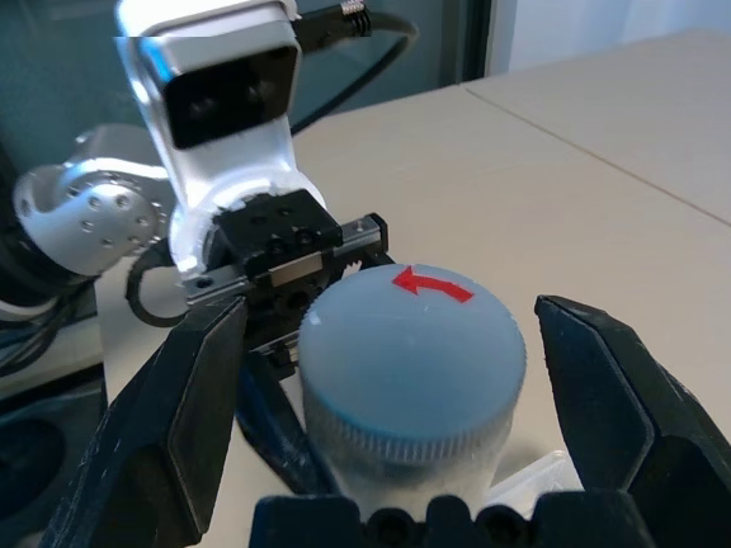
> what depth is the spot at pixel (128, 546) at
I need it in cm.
The depth is 6.9 cm.
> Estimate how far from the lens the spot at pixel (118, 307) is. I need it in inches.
Around 18.4 in.
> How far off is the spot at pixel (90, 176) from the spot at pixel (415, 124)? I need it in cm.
Close to 60.4 cm.
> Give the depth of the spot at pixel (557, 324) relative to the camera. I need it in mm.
116 mm from the camera.
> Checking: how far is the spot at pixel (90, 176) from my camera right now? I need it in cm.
The spot at pixel (90, 176) sits about 25.7 cm away.
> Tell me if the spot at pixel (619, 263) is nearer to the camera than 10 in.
No.
